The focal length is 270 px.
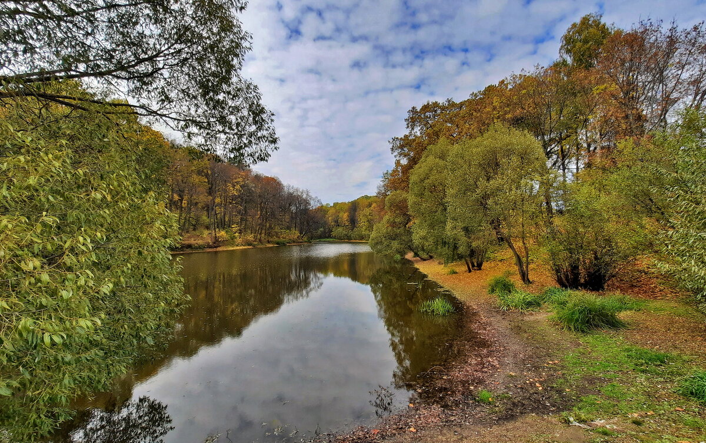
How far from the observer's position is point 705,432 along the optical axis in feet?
12.0

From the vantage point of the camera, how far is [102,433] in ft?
17.2

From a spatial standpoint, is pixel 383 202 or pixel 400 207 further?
pixel 383 202

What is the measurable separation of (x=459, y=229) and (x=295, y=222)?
59976 millimetres

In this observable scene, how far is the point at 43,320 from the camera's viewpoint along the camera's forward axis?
227 centimetres

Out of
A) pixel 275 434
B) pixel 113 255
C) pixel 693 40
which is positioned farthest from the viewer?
pixel 693 40

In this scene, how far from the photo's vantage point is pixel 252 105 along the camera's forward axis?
7047 mm

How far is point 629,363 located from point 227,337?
11.9m

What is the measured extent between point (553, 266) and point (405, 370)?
29.9ft

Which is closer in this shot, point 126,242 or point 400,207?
point 126,242

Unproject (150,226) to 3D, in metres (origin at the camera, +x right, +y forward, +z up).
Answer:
(-3.37, 4.49, -0.09)

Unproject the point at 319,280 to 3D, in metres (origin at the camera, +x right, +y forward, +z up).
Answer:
(-2.81, 22.75, -4.97)

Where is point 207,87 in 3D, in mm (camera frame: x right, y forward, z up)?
(-3447, 6406, 3174)

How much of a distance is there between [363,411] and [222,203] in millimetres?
50106

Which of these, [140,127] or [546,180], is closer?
[140,127]

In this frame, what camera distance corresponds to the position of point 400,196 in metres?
27.9

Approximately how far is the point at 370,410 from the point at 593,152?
2194cm

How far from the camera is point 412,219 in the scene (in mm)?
27312

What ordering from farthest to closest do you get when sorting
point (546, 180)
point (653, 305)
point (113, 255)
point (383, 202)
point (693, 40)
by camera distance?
point (383, 202)
point (693, 40)
point (546, 180)
point (653, 305)
point (113, 255)

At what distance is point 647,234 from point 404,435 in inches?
366

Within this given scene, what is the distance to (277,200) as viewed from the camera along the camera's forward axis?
62656mm

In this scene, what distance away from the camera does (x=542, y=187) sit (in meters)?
12.1

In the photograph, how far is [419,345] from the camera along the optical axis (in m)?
9.20
